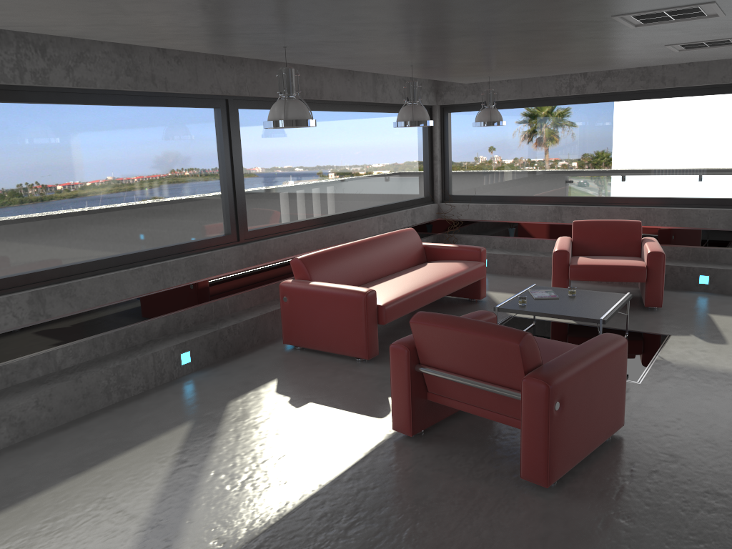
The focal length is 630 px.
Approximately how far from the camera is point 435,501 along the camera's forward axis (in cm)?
349

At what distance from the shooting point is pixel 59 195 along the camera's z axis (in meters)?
5.02

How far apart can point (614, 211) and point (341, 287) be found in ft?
15.1

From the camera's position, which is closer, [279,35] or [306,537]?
[306,537]

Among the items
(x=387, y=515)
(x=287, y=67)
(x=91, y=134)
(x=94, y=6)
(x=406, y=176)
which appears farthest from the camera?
(x=406, y=176)

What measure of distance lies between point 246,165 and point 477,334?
12.7ft

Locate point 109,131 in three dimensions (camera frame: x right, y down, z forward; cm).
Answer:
(-216, -120, 533)

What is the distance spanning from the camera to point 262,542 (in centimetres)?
320

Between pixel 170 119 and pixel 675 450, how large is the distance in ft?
16.0

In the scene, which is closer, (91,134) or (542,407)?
(542,407)

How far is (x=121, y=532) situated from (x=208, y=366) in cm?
254

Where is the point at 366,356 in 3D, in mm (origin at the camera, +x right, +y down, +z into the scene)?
(3, 734, 5683)

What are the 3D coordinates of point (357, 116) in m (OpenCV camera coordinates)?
(-0.12, -2.06, 8.23)

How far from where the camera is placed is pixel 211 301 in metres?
6.24

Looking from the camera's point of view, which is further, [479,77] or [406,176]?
[406,176]

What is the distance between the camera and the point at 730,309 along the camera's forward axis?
22.7 ft

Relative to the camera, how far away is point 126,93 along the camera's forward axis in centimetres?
535

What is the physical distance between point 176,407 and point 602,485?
3110 mm

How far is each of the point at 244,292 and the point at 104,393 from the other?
6.41ft

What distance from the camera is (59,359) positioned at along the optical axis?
4.97 metres

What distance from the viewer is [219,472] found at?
3896 millimetres

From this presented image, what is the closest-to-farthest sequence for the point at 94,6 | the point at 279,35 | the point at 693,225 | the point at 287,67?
the point at 94,6
the point at 279,35
the point at 287,67
the point at 693,225

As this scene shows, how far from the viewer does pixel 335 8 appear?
131 inches
